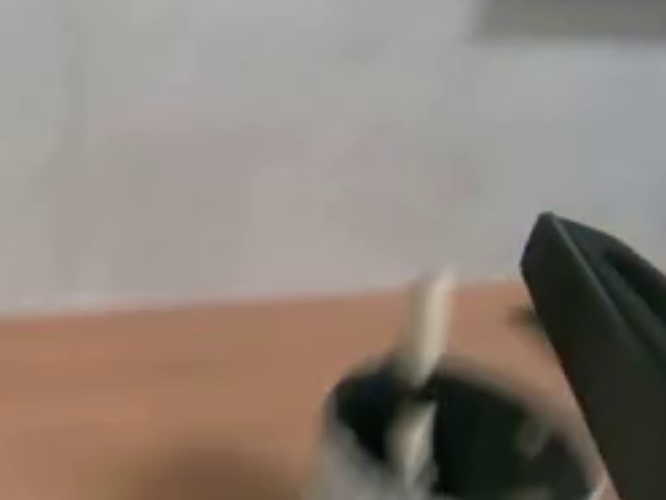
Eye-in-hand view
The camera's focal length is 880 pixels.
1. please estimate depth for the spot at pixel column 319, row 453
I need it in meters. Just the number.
0.449
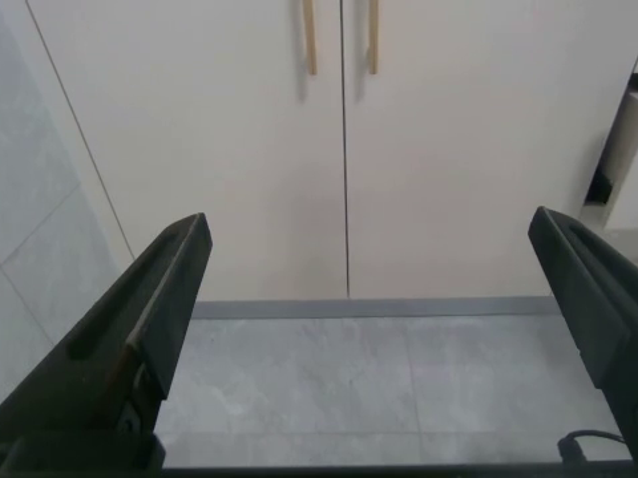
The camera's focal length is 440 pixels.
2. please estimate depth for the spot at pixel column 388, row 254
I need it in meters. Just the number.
0.809
